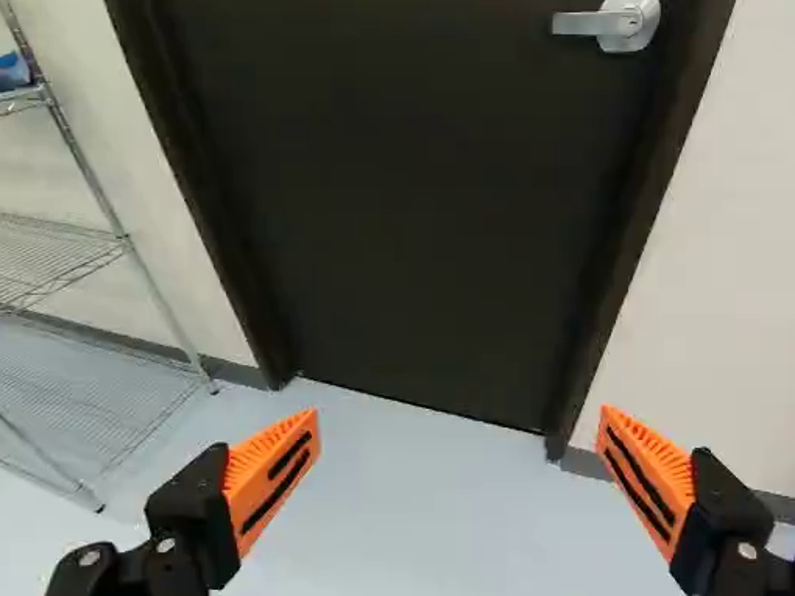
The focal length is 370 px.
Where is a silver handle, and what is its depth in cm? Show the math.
Location: (607, 22)
Endpoints: (552, 18), (660, 18)
Size in the image = 660 - 552 = 108 px
Real size ≈ 14.5 cm
Distance = focal length · real size / size in the image = 370 · 14.5 / 108 = 49.7 cm
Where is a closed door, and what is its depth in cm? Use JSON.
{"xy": [404, 175], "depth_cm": 75.0}
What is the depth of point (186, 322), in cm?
118.4
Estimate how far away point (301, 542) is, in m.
0.861
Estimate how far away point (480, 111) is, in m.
0.640
